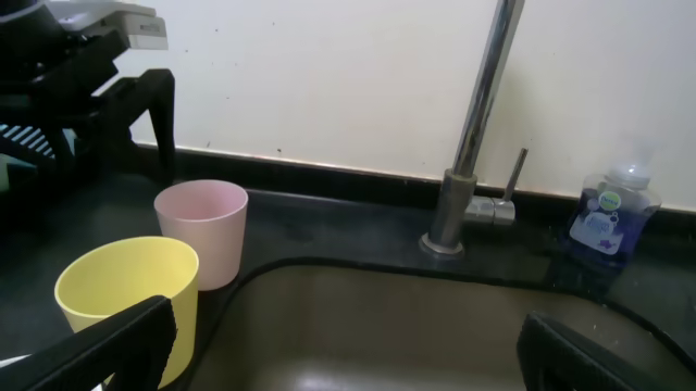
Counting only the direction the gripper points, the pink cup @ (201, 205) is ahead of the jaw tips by 9 inches.
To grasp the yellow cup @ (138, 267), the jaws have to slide left.
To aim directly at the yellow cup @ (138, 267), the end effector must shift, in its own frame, down.
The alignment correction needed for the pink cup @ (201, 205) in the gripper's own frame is 6 inches to the left and 4 inches down.
